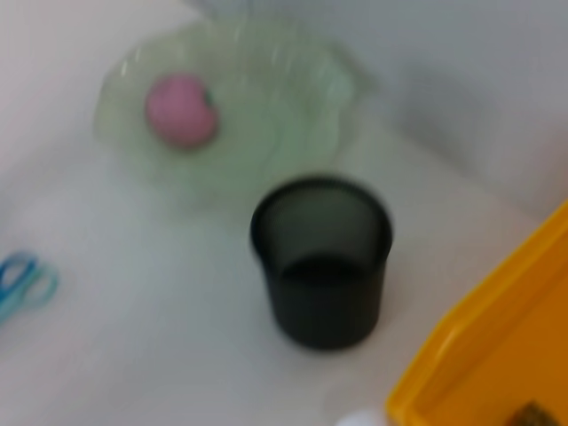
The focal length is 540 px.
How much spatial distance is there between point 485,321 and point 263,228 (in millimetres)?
135

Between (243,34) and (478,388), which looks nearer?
(478,388)

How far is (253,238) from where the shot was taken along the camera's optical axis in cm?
30.8

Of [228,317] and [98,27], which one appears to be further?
[98,27]

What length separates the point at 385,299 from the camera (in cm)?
39.1

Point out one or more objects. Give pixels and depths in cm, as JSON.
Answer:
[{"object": "pen holder", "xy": [320, 258], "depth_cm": 40.2}, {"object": "plate", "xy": [267, 124], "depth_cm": 49.5}, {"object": "bin", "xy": [496, 354], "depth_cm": 36.0}]

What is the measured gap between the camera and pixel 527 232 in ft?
1.375

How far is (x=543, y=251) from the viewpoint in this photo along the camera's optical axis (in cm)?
28.3

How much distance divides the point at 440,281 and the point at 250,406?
0.162 meters

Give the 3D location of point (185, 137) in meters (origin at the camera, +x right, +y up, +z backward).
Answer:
(-0.090, 0.066, -0.461)

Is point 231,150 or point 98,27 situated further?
point 98,27

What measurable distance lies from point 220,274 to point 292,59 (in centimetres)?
21.4

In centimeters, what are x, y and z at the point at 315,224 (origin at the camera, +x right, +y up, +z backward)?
(1.7, -0.7, -36.4)

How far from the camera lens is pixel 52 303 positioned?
1.331 feet

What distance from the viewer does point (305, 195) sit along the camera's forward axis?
0.340 meters

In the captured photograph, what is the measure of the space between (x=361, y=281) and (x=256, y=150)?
8.56 inches

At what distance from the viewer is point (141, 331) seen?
388 mm

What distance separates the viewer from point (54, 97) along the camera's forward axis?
0.543 meters
